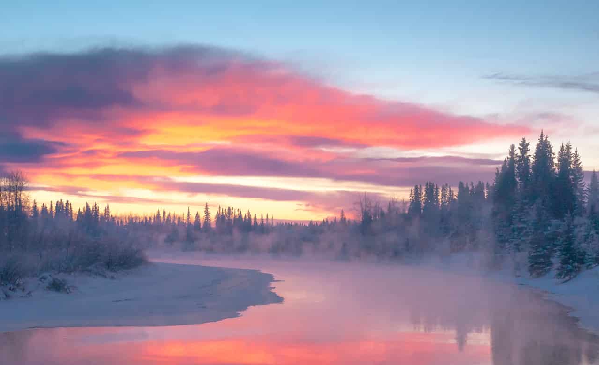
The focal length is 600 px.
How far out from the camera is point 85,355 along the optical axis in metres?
18.2

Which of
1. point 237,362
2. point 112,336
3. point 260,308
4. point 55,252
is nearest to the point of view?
point 237,362

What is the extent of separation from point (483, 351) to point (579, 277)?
29322 mm

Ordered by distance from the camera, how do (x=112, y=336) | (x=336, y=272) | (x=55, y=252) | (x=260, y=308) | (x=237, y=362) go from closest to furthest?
(x=237, y=362) → (x=112, y=336) → (x=260, y=308) → (x=55, y=252) → (x=336, y=272)

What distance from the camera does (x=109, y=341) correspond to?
2074cm

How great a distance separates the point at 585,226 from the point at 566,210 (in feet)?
34.8

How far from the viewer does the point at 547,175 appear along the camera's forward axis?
229 ft

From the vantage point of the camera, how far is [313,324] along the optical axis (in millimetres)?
25420

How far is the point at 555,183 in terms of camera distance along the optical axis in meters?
70.1

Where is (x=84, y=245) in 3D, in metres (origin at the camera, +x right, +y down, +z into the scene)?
(-17.15, 5.07, 48.77)

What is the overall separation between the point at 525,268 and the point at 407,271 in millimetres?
18520

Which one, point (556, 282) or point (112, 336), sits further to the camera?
point (556, 282)

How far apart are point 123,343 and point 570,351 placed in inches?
580

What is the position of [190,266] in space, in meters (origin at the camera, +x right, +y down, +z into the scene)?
(-13.37, 10.47, 74.85)

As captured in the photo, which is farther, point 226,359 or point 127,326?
point 127,326

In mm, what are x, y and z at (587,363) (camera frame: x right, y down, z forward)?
(8392, 5262, 17073)

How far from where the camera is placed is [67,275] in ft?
122

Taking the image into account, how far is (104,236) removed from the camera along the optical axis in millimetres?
61100

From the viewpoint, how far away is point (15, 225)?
222ft

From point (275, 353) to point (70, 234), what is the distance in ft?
133

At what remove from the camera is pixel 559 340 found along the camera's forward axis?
21.3 meters

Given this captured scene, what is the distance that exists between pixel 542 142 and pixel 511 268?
19239 mm

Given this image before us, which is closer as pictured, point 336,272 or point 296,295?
point 296,295
